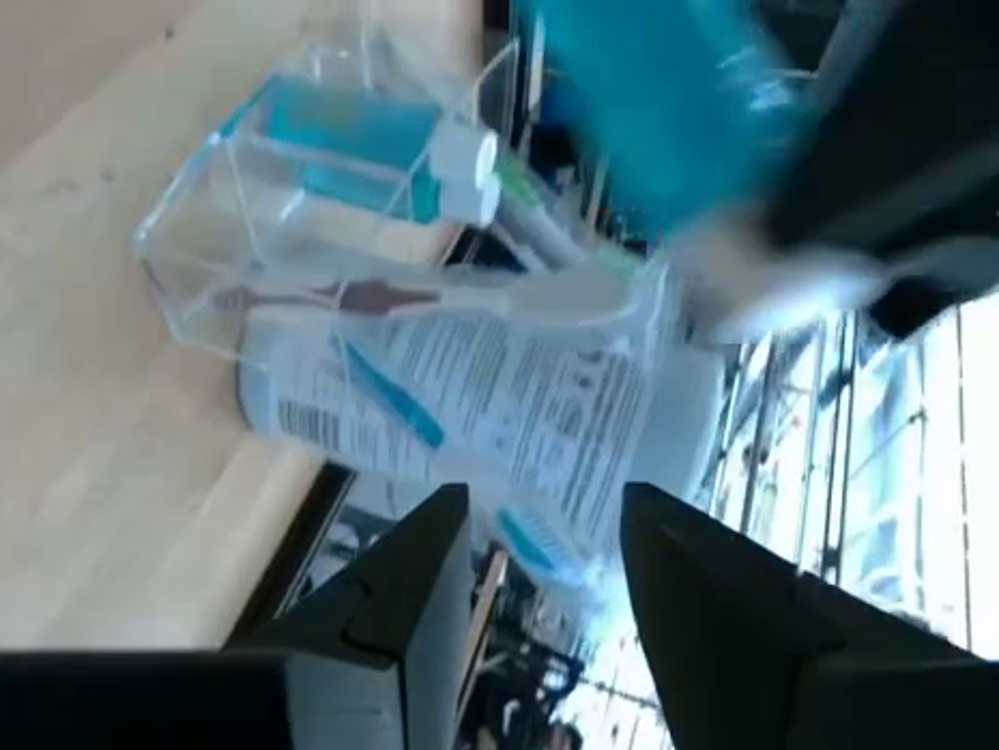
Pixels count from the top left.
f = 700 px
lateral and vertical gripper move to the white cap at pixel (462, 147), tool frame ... 1.7 cm left, then 5.0 cm up
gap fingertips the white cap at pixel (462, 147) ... 18.4 cm
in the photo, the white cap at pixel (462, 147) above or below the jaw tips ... above
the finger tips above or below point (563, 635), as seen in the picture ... above
